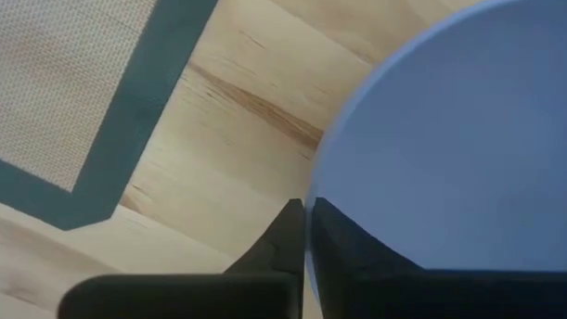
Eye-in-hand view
Q: Say the depth of the lavender bowl at 449,138.
A: Approximately 0.139 m.
Q: Is distance camera to point 260,197 smaller than 0.1 m? True or false?
A: false
Q: How far from the camera would you say point 534,50 is?
A: Roughly 0.123 m from the viewpoint.
Q: Find the real distance, not the image one, between point 289,263 and the lavender bowl at 449,138.
A: 0.112 m
Q: What is the true 3D distance from point 430,205 to point 451,97?
A: They're about 0.051 m apart.
